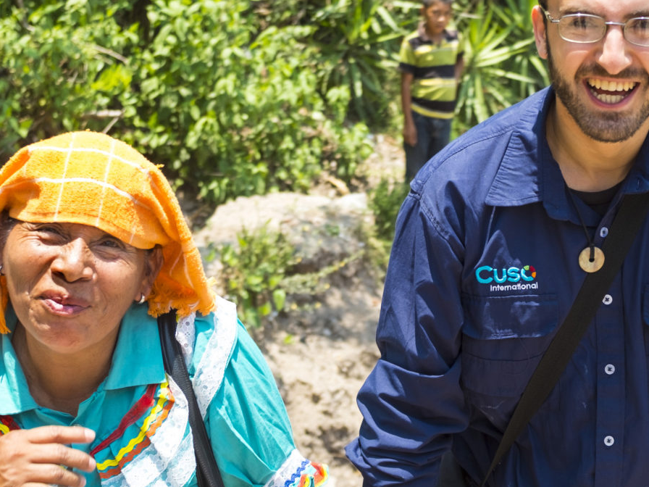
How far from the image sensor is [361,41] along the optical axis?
7791mm

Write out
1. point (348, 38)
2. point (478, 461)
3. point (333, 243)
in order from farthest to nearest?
point (348, 38) > point (333, 243) > point (478, 461)

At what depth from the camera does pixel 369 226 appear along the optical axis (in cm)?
604

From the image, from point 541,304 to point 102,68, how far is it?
175 inches

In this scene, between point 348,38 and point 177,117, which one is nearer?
point 177,117

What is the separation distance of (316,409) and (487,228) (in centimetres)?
306

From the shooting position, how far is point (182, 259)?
6.59 feet

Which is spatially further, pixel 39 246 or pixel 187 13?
pixel 187 13

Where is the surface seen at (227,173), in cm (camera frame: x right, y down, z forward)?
(-57, -41, 604)

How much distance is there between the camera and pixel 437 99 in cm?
689

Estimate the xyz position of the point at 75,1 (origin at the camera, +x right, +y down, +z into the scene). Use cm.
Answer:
(-144, -140, 594)

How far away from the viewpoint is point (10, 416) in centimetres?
198

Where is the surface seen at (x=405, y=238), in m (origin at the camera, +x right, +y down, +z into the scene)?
(0.17, -0.01, 2.11)

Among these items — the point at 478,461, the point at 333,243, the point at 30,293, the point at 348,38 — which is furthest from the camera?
the point at 348,38

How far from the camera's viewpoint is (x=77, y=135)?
6.40 feet

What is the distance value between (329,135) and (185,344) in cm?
510

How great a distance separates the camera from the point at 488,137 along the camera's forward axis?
2.15 metres

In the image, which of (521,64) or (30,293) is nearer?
(30,293)

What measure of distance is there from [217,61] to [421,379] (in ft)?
13.7

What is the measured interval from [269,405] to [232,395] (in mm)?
83

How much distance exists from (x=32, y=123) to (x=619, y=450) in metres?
4.25

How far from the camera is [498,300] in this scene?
80.8 inches

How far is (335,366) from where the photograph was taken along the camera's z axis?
5.18 metres
